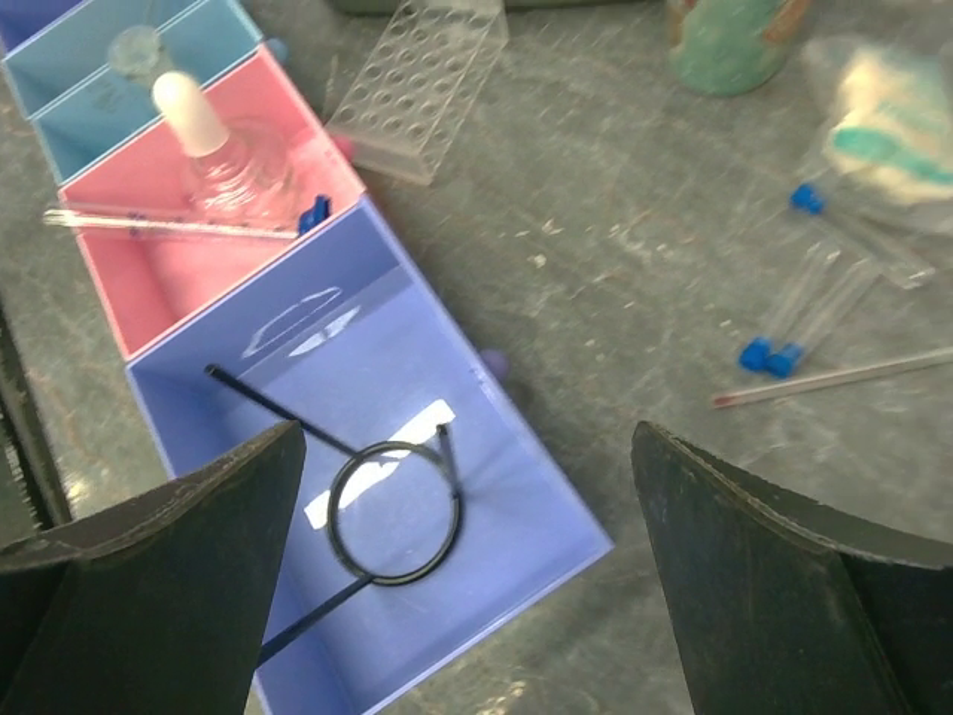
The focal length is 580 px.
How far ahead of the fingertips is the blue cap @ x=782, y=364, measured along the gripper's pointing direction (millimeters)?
117 mm
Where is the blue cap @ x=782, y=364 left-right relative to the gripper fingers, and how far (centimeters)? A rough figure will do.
right by 17 cm
